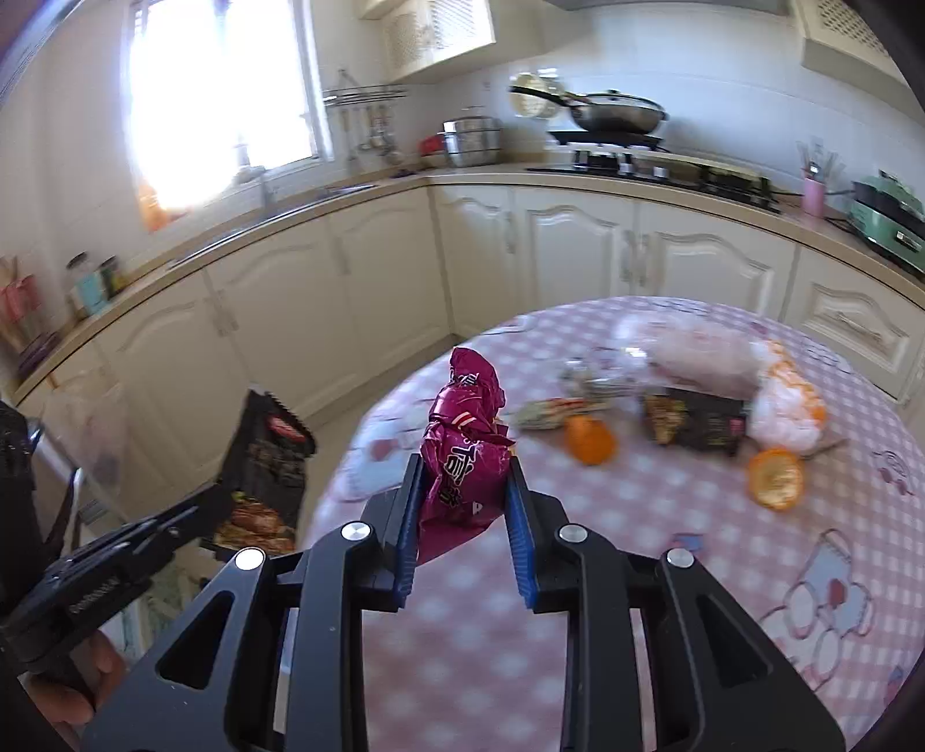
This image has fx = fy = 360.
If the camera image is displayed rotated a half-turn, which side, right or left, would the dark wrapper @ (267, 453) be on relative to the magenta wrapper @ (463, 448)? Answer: Right.
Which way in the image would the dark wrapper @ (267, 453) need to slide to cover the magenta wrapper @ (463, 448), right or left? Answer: Right.
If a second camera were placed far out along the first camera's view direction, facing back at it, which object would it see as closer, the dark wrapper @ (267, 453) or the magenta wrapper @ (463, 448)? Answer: The dark wrapper.
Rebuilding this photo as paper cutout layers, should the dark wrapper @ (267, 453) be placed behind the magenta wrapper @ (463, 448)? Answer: Yes.
